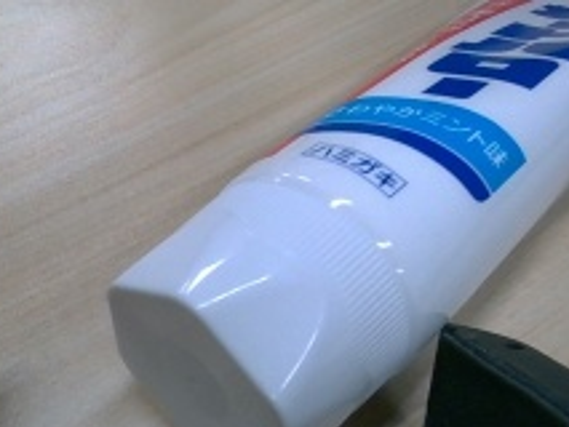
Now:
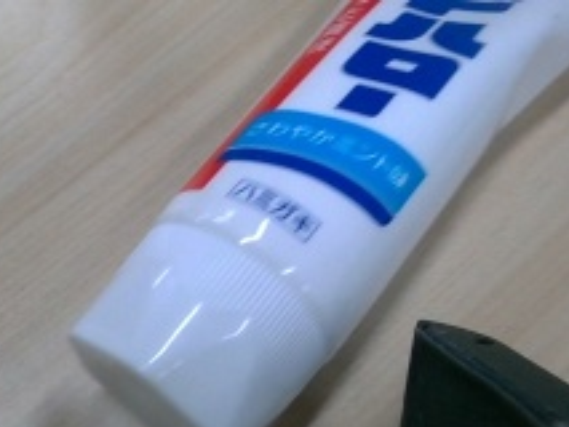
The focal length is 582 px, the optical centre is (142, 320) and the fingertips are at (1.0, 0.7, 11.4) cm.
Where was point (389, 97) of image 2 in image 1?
[482, 85]
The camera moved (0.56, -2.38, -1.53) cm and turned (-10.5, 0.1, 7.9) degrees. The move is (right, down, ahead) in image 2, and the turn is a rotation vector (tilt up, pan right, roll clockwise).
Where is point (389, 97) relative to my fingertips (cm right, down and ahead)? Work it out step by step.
In image 1: (482, 85)
Lens distortion: small
With the camera's turn undone = (482, 85) rotated by (10.5, -0.1, -7.9) degrees = (470, -102)
Disparity in y = -102 - 97 = -199 px
Pixels from centre = -102 - 320 = -422 px
Depth = (focal length * move down - pixels from centre * move ahead) / disparity = (582 * (-2.38) - (-422) * (-1.53)) / (-199) = (-1385.16 - 645.66) / (-199) = -2030.82 / (-199) = 10.2 cm
Right of the camera = (x - centre x) * depth / focal length = (389 - 142) * 10.2 / 582 = 4.3 cm
Down from the camera = (y - centre y) * depth / focal length = (97 - 320) * 10.2 / 582 = -3.9 cm
Offset = (right, down, depth) - fingertips = (4.3, -3.9, 10.2) - (1.0, 0.7, 11.4) = (3.3, -4.6, -1.2) cm
Would the fingertips close on that exact spot? no
